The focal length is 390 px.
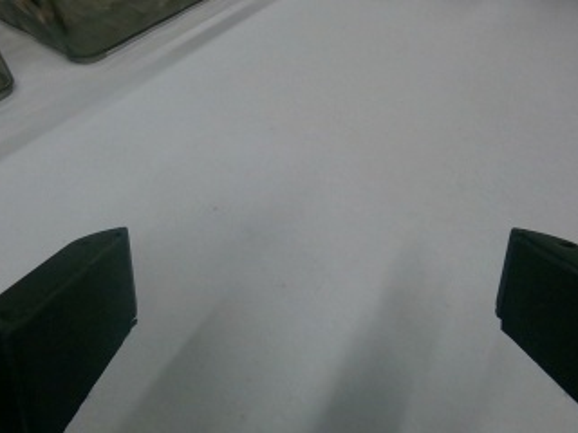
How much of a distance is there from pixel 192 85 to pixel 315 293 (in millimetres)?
120

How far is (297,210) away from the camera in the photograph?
0.507 feet

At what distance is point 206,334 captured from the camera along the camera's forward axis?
12.1 cm

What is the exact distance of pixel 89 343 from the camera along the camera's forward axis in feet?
0.226

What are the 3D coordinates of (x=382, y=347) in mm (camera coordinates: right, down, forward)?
(30, 42, 126)

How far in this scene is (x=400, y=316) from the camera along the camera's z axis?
13.4cm

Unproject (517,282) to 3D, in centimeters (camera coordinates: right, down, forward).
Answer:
(4.8, 1.4, 8.3)

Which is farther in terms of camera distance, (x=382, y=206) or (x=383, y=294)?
(x=382, y=206)

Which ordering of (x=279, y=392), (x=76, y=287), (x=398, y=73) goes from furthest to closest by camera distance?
(x=398, y=73)
(x=279, y=392)
(x=76, y=287)

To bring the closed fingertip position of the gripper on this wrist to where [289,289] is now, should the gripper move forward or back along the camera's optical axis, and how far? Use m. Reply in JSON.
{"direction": "forward", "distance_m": 0.021}

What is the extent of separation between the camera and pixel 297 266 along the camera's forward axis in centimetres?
14.0

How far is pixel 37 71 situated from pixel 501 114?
23.4cm

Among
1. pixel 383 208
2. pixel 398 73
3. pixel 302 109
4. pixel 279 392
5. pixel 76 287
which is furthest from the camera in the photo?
pixel 398 73

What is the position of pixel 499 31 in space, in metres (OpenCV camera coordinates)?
(0.142, -0.125, 0.266)

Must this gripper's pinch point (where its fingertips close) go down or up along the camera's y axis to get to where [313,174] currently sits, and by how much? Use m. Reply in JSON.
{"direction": "up", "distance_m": 0.025}

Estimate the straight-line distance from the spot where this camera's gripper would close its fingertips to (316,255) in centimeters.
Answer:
3.1

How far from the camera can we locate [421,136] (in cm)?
19.0

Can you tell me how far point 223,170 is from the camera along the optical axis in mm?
162

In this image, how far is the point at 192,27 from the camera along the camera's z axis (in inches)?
8.70

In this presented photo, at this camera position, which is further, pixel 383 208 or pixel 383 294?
pixel 383 208

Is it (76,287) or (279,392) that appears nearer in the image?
(76,287)

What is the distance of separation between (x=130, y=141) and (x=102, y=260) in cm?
10.5

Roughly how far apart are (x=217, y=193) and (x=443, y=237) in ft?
0.298

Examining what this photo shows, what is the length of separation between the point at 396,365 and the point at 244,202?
7.9 centimetres

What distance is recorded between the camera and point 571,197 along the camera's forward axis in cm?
17.9

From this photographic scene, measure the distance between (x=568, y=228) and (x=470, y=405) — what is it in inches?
3.75

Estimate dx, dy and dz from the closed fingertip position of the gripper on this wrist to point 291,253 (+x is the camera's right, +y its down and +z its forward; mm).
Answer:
(-6, 6, 29)
